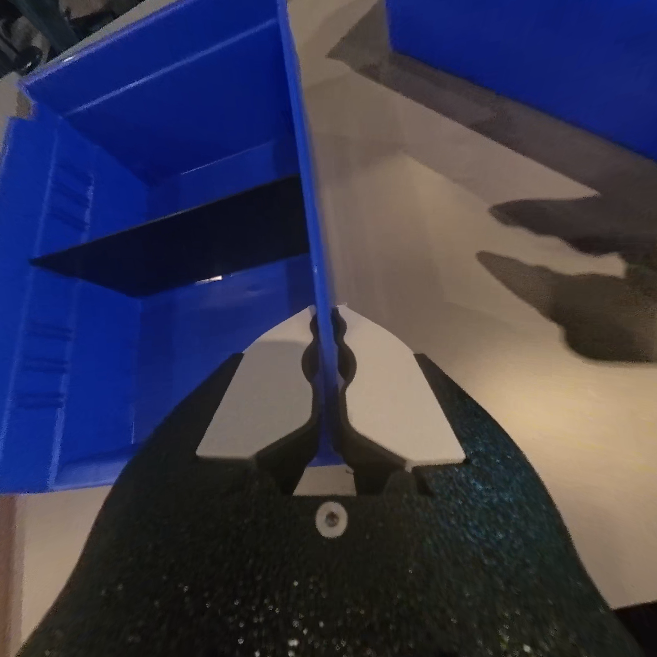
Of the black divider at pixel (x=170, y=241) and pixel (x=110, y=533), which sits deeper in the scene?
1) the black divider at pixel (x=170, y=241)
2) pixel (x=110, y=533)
1)
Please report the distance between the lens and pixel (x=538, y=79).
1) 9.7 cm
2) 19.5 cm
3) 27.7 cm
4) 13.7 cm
2)
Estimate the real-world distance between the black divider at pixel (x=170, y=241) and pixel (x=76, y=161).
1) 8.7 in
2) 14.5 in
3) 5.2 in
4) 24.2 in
3)
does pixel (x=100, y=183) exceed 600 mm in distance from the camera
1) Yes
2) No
2)
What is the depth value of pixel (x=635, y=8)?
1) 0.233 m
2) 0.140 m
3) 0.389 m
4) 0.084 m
2)
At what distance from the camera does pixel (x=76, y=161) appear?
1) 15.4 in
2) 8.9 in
2)
